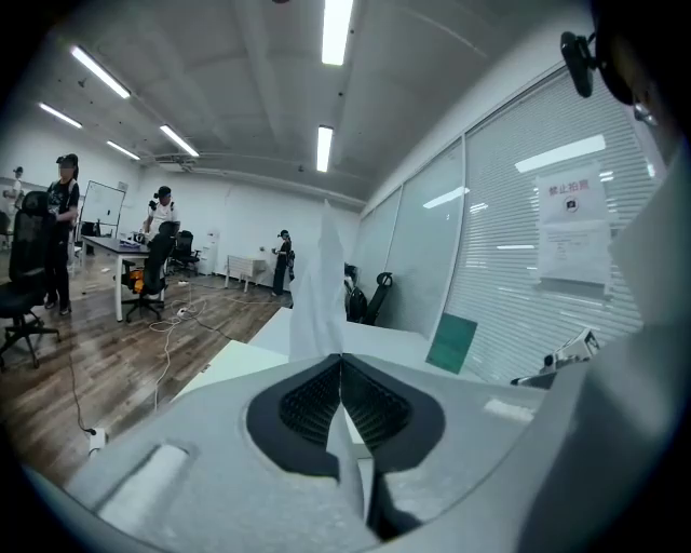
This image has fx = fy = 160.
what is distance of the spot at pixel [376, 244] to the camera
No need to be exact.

106 in.

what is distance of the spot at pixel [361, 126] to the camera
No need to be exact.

97 in.

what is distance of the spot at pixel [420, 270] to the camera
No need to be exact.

53 in.

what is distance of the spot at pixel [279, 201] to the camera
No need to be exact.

163 in.

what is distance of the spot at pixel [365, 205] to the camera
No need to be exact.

159 in.

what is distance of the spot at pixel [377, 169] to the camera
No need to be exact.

140 in.

